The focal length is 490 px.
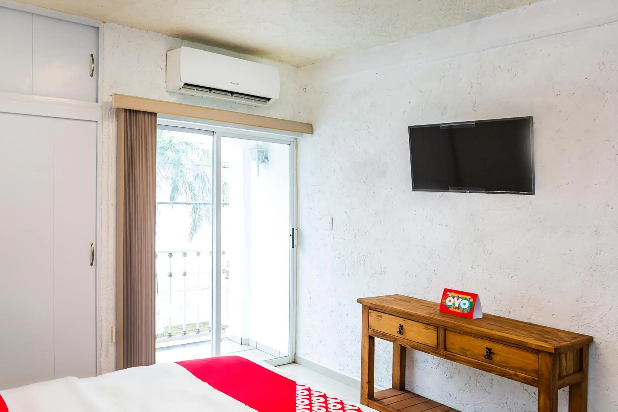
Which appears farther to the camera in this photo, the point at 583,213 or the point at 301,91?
the point at 301,91

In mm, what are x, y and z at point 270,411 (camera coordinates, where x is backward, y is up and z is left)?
(-1832, -774, 143)

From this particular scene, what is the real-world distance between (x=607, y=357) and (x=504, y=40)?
1830 millimetres

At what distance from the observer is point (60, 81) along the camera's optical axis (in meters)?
3.16

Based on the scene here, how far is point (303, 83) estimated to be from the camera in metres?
4.34

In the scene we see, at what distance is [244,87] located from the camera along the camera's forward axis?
12.2 feet

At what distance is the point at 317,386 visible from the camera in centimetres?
215

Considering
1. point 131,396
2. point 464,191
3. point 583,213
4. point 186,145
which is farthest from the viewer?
point 186,145

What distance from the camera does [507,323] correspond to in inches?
107

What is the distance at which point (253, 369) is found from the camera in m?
2.31

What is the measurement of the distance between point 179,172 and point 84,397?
6.78 ft

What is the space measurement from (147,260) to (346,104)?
1.94 metres

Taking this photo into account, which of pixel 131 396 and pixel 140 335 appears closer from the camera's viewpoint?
pixel 131 396

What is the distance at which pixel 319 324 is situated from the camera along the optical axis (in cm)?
421

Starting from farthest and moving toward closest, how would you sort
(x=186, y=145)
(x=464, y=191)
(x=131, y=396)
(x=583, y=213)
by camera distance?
1. (x=186, y=145)
2. (x=464, y=191)
3. (x=583, y=213)
4. (x=131, y=396)

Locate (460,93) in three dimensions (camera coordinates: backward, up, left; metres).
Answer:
(-3.15, 0.72, -0.98)

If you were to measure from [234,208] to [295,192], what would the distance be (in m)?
0.63

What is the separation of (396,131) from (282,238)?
1.47 m

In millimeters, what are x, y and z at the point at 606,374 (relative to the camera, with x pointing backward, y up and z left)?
(-2445, -845, -1493)

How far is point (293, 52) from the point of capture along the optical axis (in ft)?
12.8

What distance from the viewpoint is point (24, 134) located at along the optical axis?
118 inches

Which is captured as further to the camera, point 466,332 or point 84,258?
point 84,258

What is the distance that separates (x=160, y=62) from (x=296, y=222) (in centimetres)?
178
